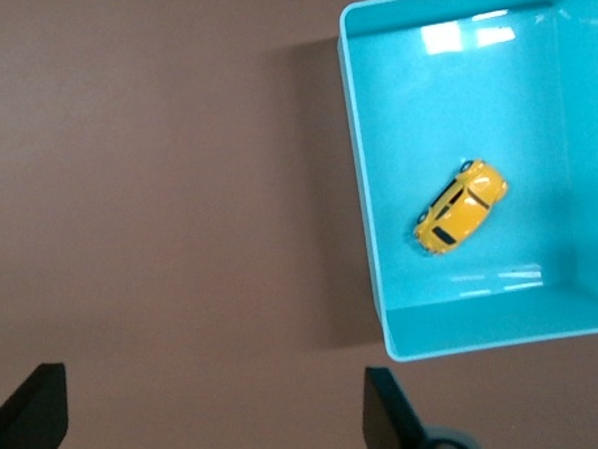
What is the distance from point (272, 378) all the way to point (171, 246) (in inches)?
7.46

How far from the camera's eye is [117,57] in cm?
50.9

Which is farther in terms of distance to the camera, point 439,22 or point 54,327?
point 54,327

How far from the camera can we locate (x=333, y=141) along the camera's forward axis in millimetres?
538

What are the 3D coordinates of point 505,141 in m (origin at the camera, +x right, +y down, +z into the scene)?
(0.216, -0.088, 0.548)

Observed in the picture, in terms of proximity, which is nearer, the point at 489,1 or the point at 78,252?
the point at 489,1

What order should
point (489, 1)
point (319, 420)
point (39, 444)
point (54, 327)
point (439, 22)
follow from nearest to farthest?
1. point (39, 444)
2. point (489, 1)
3. point (439, 22)
4. point (54, 327)
5. point (319, 420)

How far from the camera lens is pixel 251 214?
0.549 m

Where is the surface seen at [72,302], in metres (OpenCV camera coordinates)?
(-0.256, 0.088, 0.557)

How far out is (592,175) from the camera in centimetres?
52.1

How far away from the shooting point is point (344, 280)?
0.569 m

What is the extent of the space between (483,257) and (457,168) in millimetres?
103

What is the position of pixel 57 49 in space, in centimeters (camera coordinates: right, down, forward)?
(-25.5, -18.5, 50.4)

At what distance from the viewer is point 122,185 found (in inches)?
21.07

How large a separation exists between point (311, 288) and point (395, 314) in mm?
94

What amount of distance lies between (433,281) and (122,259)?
34.3cm

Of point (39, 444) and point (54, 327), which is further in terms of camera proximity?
point (54, 327)

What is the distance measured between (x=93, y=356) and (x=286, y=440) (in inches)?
9.55

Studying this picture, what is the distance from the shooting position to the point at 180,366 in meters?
0.578

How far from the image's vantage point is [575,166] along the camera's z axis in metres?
0.545

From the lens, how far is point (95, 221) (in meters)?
0.541

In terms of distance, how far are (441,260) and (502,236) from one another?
0.230 feet

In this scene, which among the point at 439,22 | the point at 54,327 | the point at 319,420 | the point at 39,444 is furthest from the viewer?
the point at 319,420
